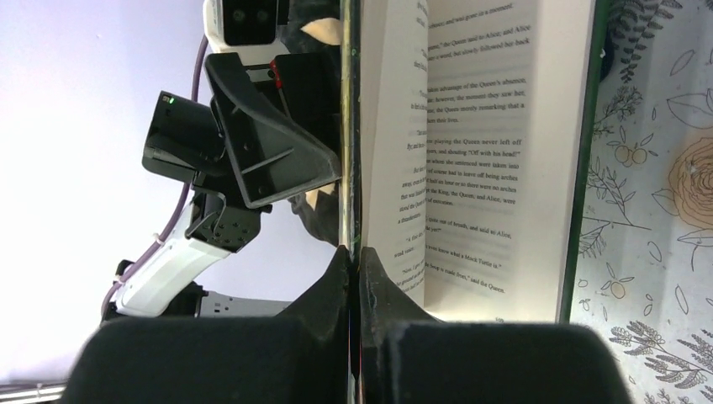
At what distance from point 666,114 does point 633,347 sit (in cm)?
12.4

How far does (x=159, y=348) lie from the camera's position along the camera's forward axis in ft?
0.106

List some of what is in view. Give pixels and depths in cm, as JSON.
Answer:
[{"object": "pages", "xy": [471, 151], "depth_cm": 18.6}]

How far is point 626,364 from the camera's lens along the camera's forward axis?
0.202 meters

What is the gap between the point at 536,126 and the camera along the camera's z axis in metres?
0.161

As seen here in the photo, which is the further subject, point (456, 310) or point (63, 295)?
point (63, 295)

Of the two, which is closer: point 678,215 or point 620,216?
point 678,215

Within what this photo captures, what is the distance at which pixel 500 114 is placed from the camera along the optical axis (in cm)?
17.2

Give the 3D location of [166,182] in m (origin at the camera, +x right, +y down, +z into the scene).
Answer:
(-0.443, -0.055, 0.825)

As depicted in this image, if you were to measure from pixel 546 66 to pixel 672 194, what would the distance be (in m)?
0.092

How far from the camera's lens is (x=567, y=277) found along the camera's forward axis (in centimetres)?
16.5

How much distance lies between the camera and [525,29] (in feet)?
0.516

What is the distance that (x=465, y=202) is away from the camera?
0.633 feet

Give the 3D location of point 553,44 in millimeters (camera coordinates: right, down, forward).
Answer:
(81, -68, 151)

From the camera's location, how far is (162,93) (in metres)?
0.288

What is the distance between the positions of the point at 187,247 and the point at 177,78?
1.831 ft

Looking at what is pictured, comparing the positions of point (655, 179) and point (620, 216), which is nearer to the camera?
point (655, 179)

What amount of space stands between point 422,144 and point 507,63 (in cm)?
5.3
